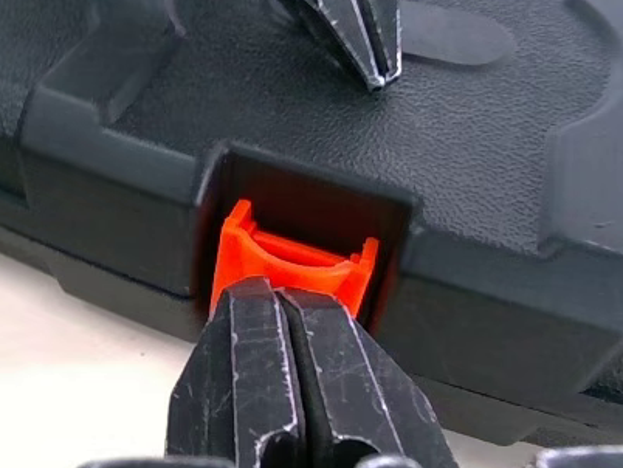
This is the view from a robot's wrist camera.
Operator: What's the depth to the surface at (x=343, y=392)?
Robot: 3 inches.
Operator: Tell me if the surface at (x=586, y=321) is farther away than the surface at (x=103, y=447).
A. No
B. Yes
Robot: A. No
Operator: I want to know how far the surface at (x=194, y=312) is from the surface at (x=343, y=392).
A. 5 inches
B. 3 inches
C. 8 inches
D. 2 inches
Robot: B. 3 inches
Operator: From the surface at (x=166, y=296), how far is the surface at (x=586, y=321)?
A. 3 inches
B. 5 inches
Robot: A. 3 inches
